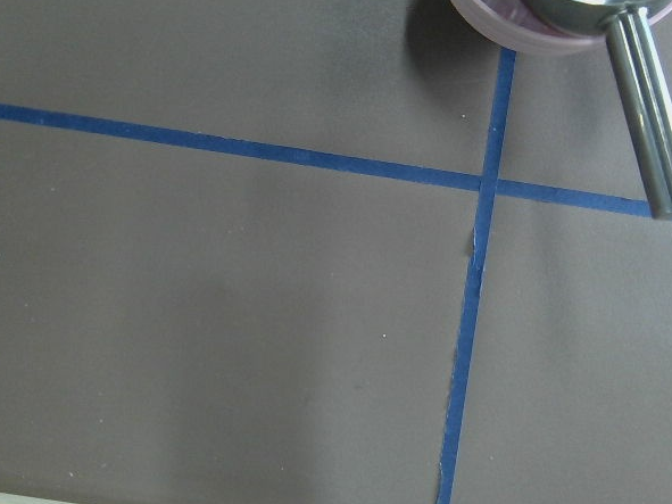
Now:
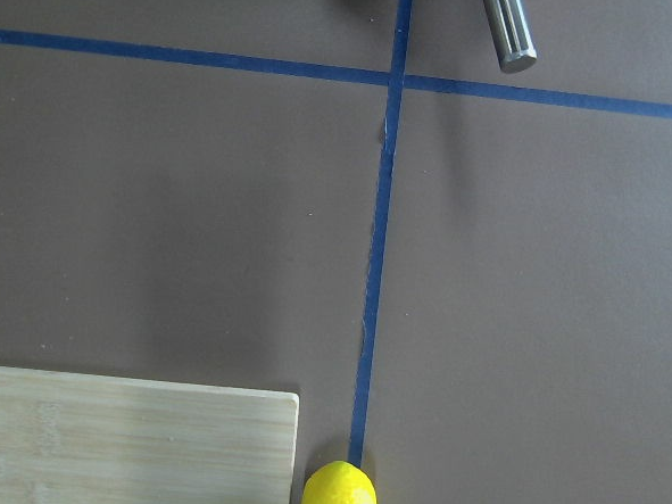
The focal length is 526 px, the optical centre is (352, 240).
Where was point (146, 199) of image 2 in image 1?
[196, 310]
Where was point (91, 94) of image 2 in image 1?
[140, 188]
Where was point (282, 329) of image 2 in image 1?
[345, 467]
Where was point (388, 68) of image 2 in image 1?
[479, 171]
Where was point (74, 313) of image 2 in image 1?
[108, 438]
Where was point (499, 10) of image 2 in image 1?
[654, 151]
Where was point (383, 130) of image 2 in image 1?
[472, 241]
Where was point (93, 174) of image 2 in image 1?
[138, 279]
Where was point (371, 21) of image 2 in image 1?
[462, 117]
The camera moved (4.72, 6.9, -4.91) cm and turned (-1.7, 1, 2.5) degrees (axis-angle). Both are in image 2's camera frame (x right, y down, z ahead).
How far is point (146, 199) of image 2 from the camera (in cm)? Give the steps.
In image 1: (196, 310)
Lens distortion: small
Corrected for the turn = (196, 310) rotated by (1.7, -1, -2.5) degrees = (189, 301)
Parallax in y = 301 - 199 = 102 px
Pixels from centre = 301 - 240 = 61 px
Depth = (focal length * move down - pixels from centre * move ahead) / parallax = (526 * 6.9 - 61 * (-4.91)) / 102 = (3629.4 - (-299.51)) / 102 = 3928.91 / 102 = 38.5 cm
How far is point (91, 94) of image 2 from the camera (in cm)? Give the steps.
In image 1: (140, 188)
Lens distortion: small
Corrected for the turn = (140, 188) rotated by (1.7, -1, -2.5) degrees = (126, 181)
Parallax in y = 181 - 94 = 87 px
Pixels from centre = 181 - 240 = -59 px
Depth = (focal length * move down - pixels from centre * move ahead) / parallax = (526 * 6.9 - (-59) * (-4.91)) / 87 = (3629.4 - 289.69) / 87 = 3339.71 / 87 = 38.4 cm
